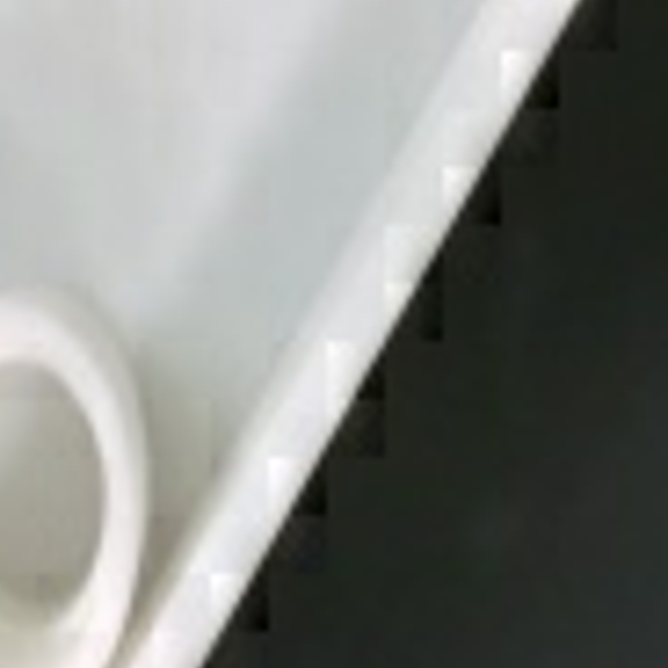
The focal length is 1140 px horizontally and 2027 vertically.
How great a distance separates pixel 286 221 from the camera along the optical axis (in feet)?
0.580

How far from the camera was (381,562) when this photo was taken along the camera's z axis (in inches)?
7.23

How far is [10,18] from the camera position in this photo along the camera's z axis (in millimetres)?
173

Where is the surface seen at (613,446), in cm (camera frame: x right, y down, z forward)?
(4.6, 1.0, 18.7)

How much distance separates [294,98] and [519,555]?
0.055 meters

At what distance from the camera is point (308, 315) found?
17.7 centimetres

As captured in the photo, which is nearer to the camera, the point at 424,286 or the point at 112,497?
the point at 112,497

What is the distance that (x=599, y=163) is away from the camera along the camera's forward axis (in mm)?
185

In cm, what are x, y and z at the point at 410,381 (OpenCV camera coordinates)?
(1.2, 0.4, 18.3)

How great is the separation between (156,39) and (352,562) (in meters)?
0.055

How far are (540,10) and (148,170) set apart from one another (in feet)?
0.200

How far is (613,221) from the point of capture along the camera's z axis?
0.609 ft

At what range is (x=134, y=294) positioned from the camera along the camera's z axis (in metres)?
0.176

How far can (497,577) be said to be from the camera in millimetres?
186

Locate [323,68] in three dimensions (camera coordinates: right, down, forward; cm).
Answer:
(-0.2, -2.3, 17.6)

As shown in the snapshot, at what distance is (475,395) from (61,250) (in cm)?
6.5

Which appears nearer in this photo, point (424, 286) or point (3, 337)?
point (3, 337)

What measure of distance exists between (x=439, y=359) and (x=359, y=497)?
18 millimetres

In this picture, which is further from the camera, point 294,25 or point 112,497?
point 294,25

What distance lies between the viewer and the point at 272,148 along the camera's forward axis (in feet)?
0.578
